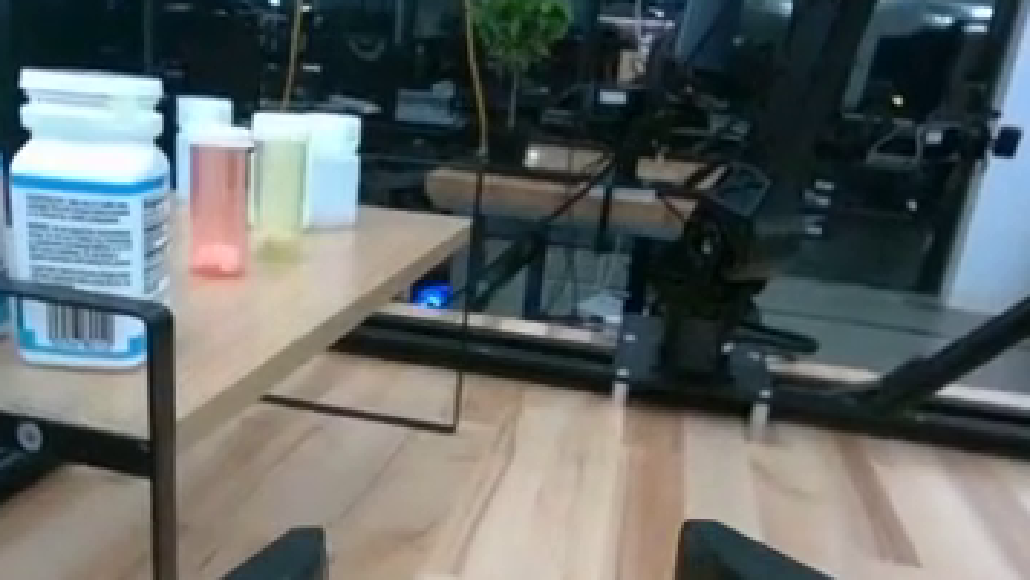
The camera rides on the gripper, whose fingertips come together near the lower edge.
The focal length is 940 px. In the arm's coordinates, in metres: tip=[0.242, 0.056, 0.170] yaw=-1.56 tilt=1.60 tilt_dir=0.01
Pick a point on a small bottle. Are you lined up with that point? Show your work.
Small bottle: pixel (217, 145)
Where the gripper would land, going straight down: below the picture
Offset right in the picture ~ -0.094 m
Offset up in the picture ~ 0.299 m
Picture right, in the arm's axes = (cos(yaw), sin(yaw)) = (cos(-1.56), sin(-1.56)) = (0.011, -1.000)
Picture up, in the arm's axes = (-sin(yaw), cos(yaw)) = (1.000, 0.011)
Move = offset right * picture right + offset up * picture up = -0.094 * (0.011, -1.000) + 0.299 * (1.000, 0.011) = (0.298, 0.097) m
New position = tip + move = (0.242, 0.056) + (0.298, 0.097) = (0.540, 0.153) m
Length of the move = sqrt(0.298**2 + 0.097**2) = 0.313 m
Lined up (within 0.02 m)? 0.313 >= 0.02, so no
